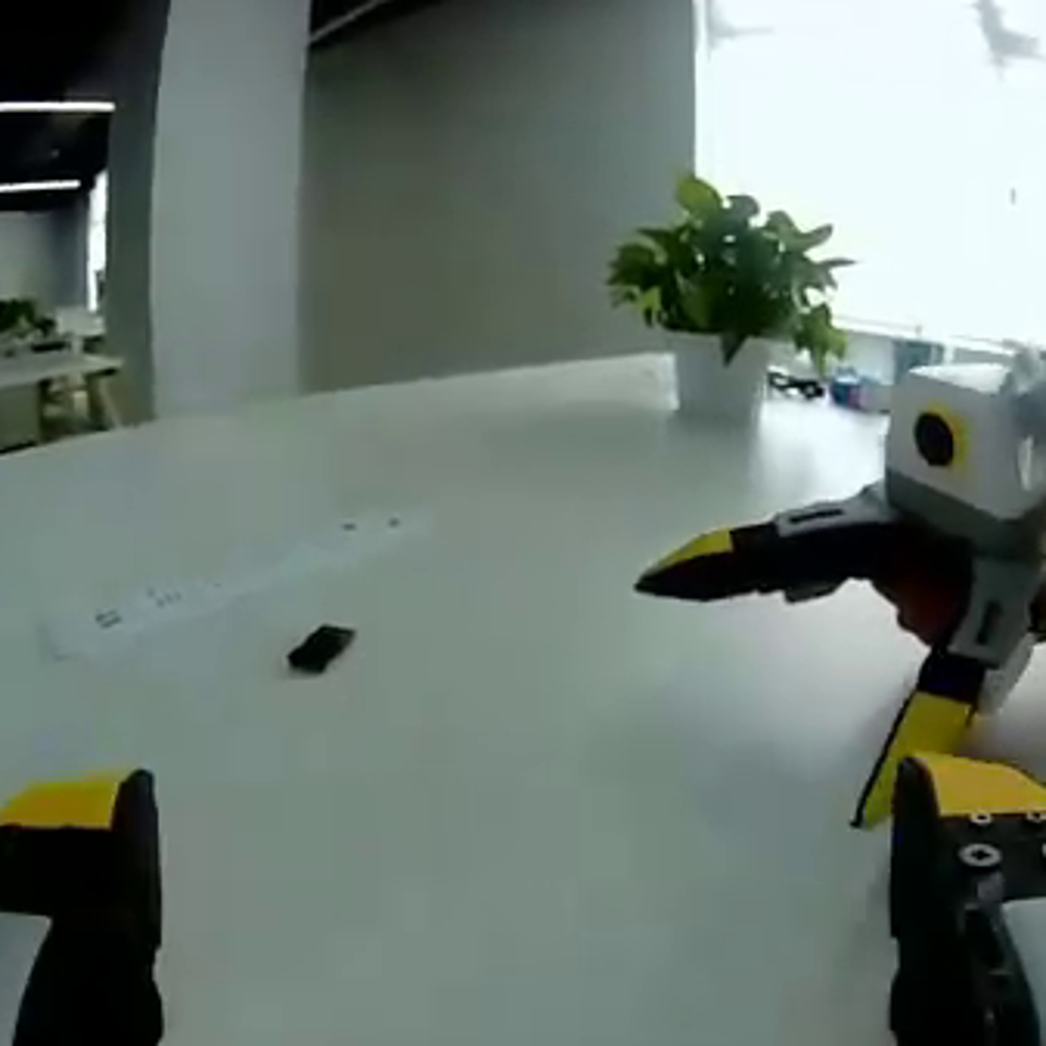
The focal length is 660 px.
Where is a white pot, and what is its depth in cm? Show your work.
Location: (712, 389)
Opposite edges: (677, 375), (761, 383)
Size in pixels = √((761 − 677)² + (383 − 375)²) = 84 px
Real size ≈ 12.6 cm
Distance = focal length × real size / size in pixels = 660 × 12.6 / 84 = 99.0 cm
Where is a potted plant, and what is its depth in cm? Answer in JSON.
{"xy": [724, 277], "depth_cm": 84.0}
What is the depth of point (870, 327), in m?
2.024
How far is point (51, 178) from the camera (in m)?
4.785
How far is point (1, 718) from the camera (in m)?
0.228
